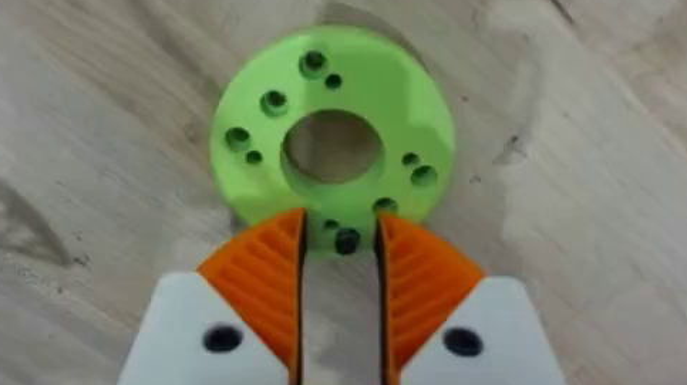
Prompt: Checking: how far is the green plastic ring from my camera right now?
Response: 0.173 meters

